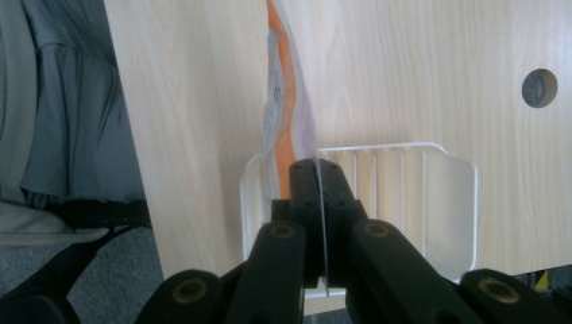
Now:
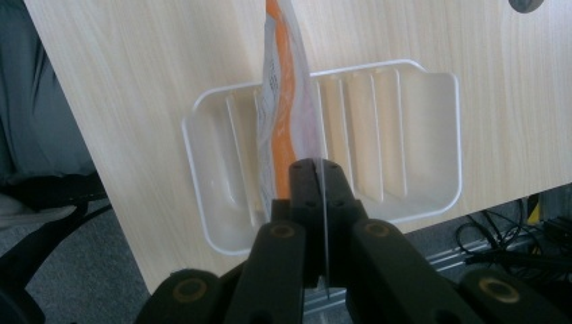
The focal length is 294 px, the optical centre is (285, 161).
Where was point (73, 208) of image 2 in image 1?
[106, 231]
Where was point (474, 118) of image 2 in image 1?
[488, 193]
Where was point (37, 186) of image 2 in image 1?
[79, 207]
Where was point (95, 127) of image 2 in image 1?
[152, 168]
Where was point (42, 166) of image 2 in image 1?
[92, 192]
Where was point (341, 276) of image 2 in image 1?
on the gripper
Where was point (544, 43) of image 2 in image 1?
[553, 134]
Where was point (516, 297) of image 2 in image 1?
on the gripper
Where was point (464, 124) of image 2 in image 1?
[479, 198]
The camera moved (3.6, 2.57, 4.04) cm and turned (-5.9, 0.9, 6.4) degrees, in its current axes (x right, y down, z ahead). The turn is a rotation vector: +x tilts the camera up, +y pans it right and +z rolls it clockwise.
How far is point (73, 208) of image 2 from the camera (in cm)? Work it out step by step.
Match in image 1: (106, 231)
Lens distortion: small
With the camera's turn undone = (106, 231) rotated by (5.9, -0.9, -6.4) degrees = (111, 220)
Shift in x = 111 - 73 = 38 px
Pixels from centre = 111 - 285 = -174 px
Depth = (focal length · move right - pixels from centre · move ahead) / shift = (294 · 3.6 - (-174) · 4.04) / 38 = (1058.4 - (-702.96)) / 38 = 1761.36 / 38 = 46.4 cm
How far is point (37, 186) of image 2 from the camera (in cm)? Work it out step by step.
Match in image 1: (79, 207)
Lens distortion: small
With the camera's turn undone = (79, 207) rotated by (5.9, -0.9, -6.4) degrees = (80, 200)
Shift in x = 80 - 37 = 43 px
Pixels from centre = 80 - 285 = -205 px
Depth = (focal length · move right - pixels from centre · move ahead) / shift = (294 · 3.6 - (-205) · 4.04) / 43 = (1058.4 - (-828.2)) / 43 = 1886.6 / 43 = 43.9 cm
